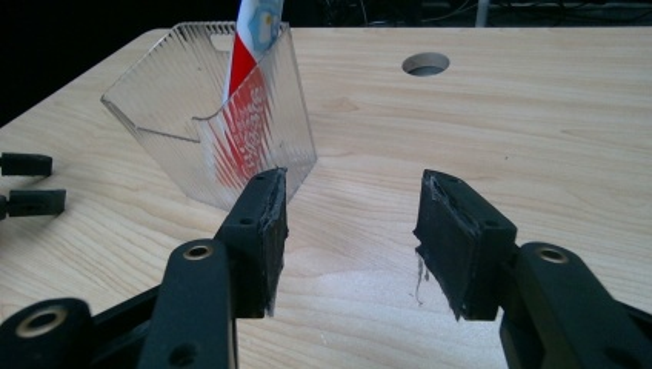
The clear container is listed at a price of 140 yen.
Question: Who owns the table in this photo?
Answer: The photo can't tell me that

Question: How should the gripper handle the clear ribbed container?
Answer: Grip its wall gently and keep it upright so that it doesn't crack or tip over.

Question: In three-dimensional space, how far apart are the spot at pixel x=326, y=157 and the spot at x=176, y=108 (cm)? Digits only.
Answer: 13.1

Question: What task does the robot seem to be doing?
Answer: Possibly putting an item in a container or taking it out

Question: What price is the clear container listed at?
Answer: 140 yen

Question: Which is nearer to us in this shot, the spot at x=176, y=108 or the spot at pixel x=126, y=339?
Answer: spot at pixel x=126, y=339

